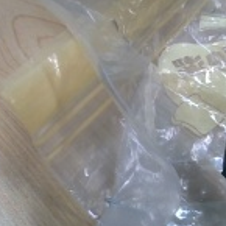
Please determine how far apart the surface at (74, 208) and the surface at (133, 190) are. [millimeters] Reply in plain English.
The estimated distance from the surface at (133, 190) to the surface at (74, 208) is 21 mm.
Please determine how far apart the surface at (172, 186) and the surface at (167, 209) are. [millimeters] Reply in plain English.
The estimated distance from the surface at (167, 209) to the surface at (172, 186) is 8 mm.
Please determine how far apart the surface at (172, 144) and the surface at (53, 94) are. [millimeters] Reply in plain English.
The estimated distance from the surface at (53, 94) to the surface at (172, 144) is 52 mm.
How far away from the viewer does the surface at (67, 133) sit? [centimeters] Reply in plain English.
The surface at (67, 133) sits 12.9 cm from the camera.
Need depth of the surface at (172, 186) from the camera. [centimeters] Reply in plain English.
From where the picture was taken, the surface at (172, 186) is about 11.4 cm away.
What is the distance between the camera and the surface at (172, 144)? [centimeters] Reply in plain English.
The surface at (172, 144) lies at roughly 12.3 cm from the camera.
